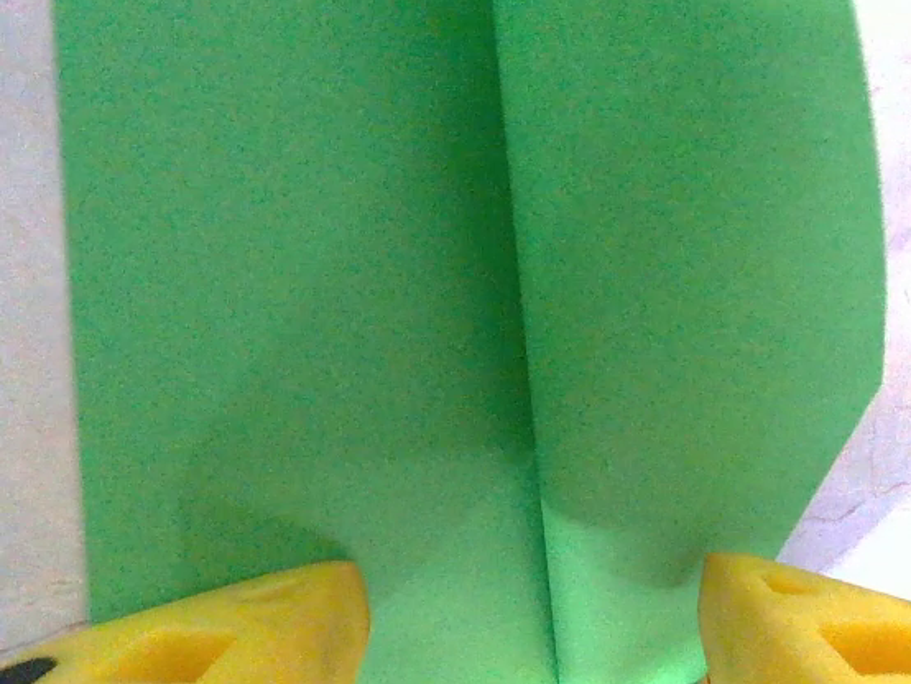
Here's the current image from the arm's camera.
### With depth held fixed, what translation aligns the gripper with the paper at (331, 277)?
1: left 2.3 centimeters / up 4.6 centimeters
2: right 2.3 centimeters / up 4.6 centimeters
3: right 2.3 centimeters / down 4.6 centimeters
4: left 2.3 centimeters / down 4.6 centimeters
1

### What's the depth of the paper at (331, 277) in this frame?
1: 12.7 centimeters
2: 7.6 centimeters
2

